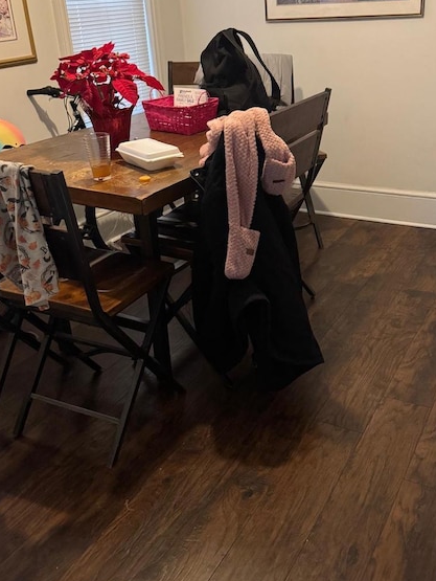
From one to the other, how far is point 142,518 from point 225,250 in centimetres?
82

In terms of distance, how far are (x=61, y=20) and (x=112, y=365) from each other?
1.85m

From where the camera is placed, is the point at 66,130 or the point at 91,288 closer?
the point at 91,288

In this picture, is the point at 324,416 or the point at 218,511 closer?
the point at 218,511

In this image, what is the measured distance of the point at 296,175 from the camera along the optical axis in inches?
85.6

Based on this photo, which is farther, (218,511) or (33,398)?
(33,398)

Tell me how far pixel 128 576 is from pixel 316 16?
10.5 ft

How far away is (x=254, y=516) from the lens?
1.79 m

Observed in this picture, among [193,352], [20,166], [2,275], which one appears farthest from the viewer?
[193,352]

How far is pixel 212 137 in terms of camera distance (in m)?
1.89

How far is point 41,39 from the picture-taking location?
10.7 ft

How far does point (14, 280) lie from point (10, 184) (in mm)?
345

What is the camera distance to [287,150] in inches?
75.9

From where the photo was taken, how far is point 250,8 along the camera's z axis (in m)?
3.95

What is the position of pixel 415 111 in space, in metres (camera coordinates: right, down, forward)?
(1.12, -1.01, 3.60)

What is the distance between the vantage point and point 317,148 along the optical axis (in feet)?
8.82

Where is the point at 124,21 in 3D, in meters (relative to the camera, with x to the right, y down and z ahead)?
(-0.54, -1.56, 3.84)

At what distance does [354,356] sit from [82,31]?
7.60ft

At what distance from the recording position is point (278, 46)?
392 cm

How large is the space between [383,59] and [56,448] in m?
2.75

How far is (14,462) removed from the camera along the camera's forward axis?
6.84 ft

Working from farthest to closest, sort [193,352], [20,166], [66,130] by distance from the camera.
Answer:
[66,130] > [193,352] > [20,166]

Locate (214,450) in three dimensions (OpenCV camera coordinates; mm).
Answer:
(-10, 520, 2060)
